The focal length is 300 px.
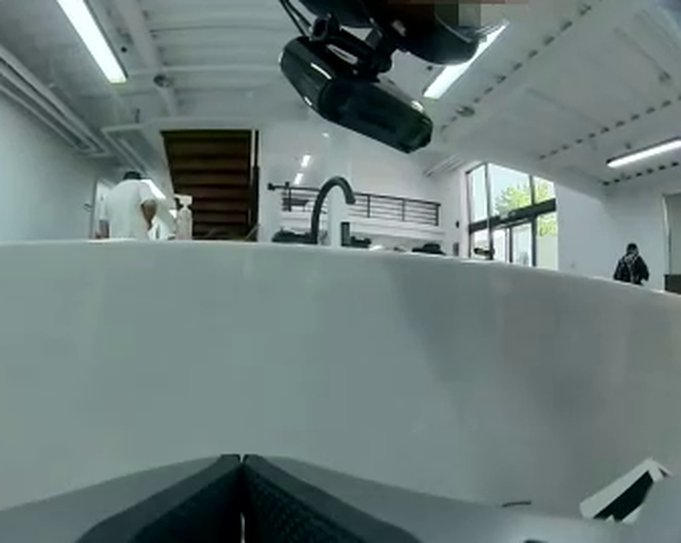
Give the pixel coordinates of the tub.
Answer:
[294,352]

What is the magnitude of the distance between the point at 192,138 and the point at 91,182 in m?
1.85

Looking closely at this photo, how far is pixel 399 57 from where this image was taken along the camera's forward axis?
293.9cm

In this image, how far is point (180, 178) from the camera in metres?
4.30

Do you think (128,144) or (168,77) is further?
(128,144)

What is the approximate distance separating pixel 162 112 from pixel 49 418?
14.328ft

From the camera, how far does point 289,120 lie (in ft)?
12.15

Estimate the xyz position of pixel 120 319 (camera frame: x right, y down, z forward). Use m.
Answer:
(-0.159, 0.034, 0.181)

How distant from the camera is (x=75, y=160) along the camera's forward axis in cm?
320.7

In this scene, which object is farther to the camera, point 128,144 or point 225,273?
point 128,144

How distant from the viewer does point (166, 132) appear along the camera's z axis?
11.939 feet

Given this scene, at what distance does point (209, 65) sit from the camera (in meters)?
2.51

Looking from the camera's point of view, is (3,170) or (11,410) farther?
(3,170)

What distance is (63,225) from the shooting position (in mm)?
2996

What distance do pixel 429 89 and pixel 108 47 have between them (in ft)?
9.72

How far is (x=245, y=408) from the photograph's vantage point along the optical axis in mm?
211

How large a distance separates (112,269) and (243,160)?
4.70m

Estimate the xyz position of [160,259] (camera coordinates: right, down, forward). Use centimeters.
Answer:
(-12.5, -1.1, 19.1)
